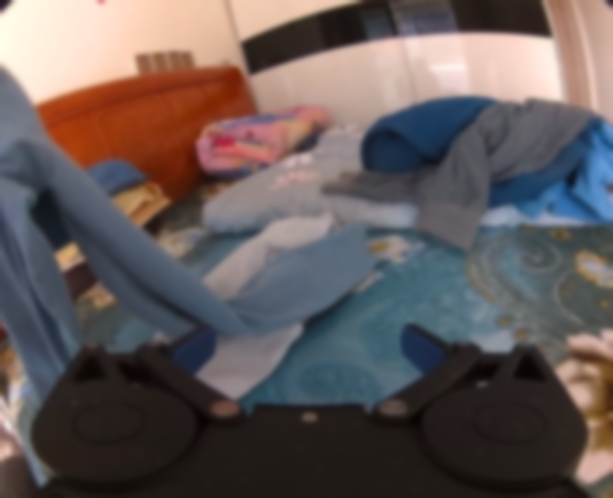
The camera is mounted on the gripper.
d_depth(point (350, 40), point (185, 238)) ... 666 millimetres
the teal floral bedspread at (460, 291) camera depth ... 293 millimetres
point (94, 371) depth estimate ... 66 millimetres
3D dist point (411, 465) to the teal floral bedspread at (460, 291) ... 297 millimetres
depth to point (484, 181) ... 327 millimetres
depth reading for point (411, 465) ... 39 millimetres
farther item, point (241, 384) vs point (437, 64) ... Point (437, 64)
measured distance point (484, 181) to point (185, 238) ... 683 millimetres
